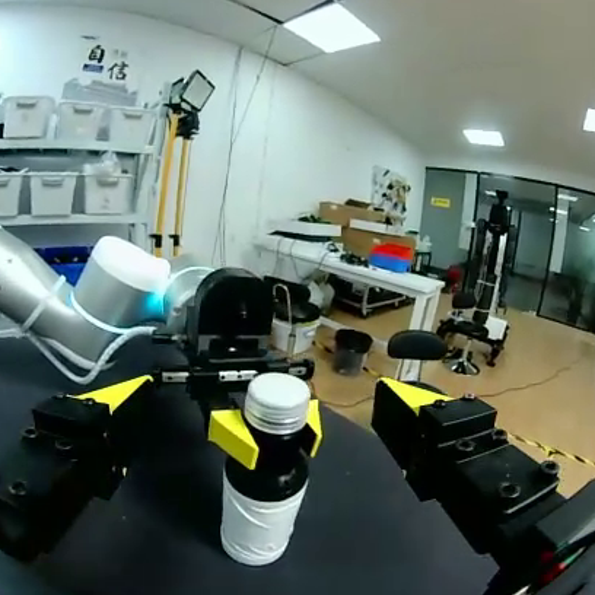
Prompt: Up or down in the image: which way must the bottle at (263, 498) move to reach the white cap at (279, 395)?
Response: Up.

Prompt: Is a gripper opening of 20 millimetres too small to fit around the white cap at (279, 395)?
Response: Yes.

